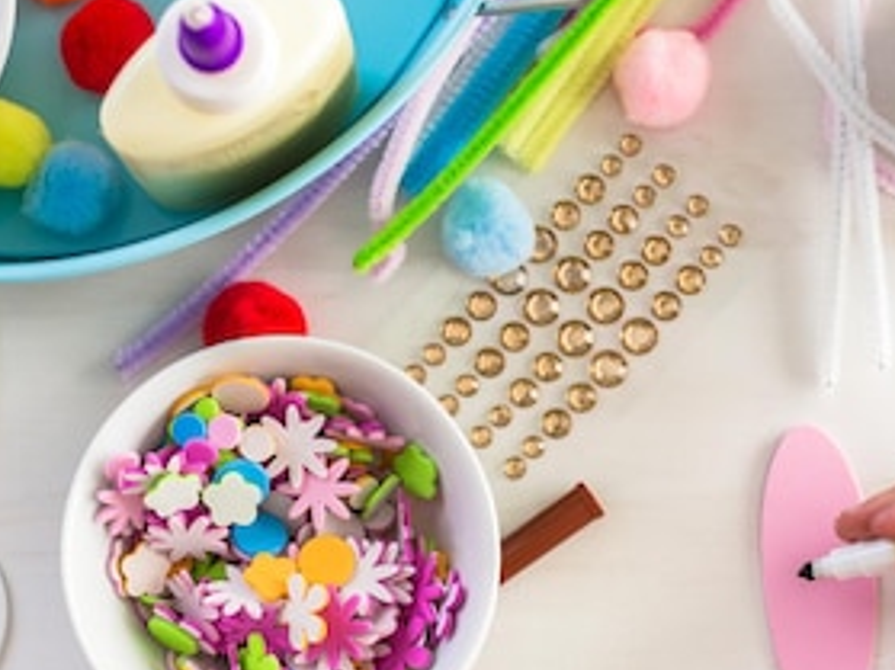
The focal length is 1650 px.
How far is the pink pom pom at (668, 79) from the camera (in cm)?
55.6
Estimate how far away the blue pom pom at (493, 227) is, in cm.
55.7
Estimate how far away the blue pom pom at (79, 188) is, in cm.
53.8
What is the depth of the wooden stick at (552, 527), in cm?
55.4
